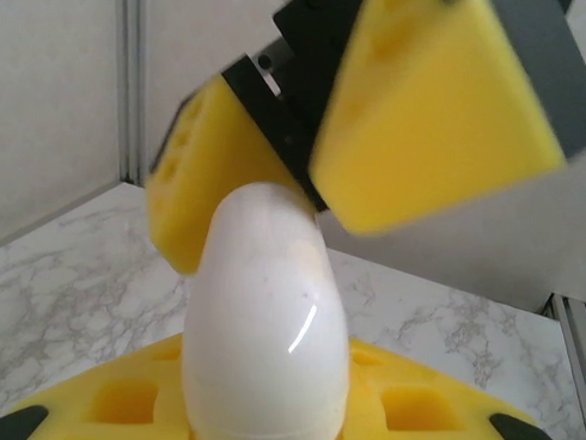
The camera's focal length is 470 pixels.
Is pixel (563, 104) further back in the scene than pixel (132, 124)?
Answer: no
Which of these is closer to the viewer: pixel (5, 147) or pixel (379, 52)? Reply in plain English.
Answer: I'd say pixel (379, 52).
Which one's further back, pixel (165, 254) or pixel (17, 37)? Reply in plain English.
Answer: Pixel (17, 37) is further.
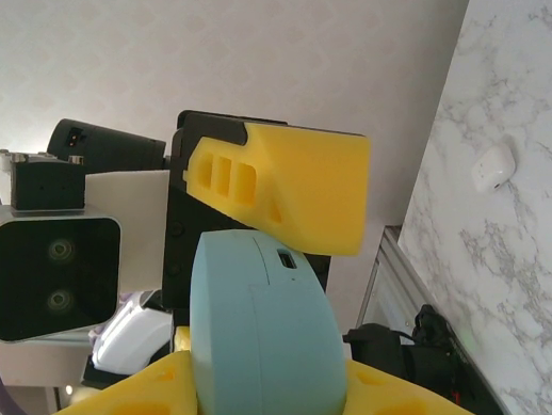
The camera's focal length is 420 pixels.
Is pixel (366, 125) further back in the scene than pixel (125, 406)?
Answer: yes
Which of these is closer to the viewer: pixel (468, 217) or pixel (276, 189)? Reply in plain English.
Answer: I'd say pixel (276, 189).
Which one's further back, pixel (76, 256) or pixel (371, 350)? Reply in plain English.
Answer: Pixel (371, 350) is further.
